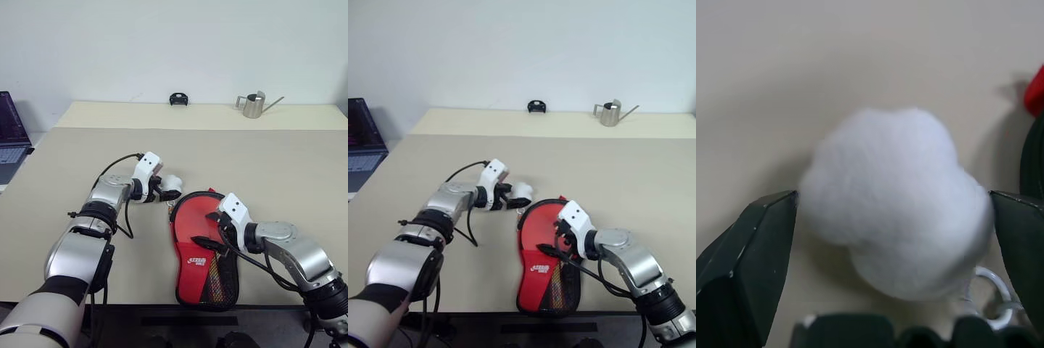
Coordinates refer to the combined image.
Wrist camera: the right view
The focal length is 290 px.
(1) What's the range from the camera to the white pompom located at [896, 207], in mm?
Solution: It's about 79 millimeters away.
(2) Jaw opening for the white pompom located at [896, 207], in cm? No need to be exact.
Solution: 6 centimeters or so.
